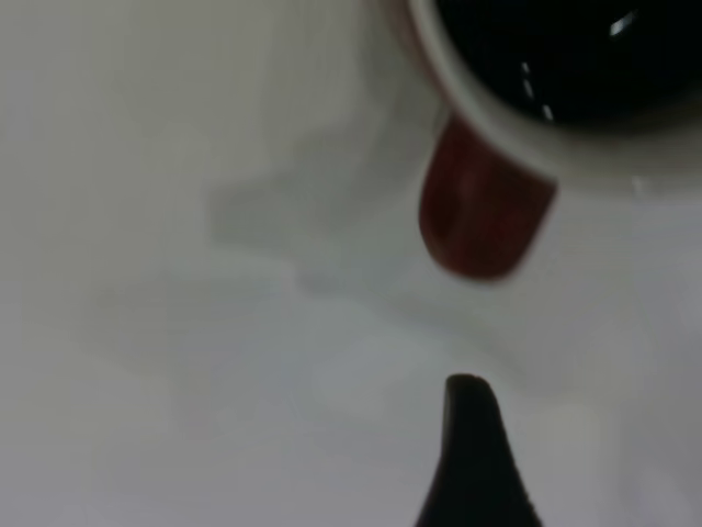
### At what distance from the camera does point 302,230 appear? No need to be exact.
roughly 240 mm

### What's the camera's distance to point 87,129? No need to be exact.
roughly 227 mm

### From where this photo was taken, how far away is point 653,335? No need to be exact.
roughly 251 mm

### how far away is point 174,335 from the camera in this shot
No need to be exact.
roughly 265 mm

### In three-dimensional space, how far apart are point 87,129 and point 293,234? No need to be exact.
roughly 77 mm

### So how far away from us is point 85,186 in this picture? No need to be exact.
roughly 237 mm

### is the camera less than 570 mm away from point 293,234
yes

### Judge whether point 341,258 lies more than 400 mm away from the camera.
no

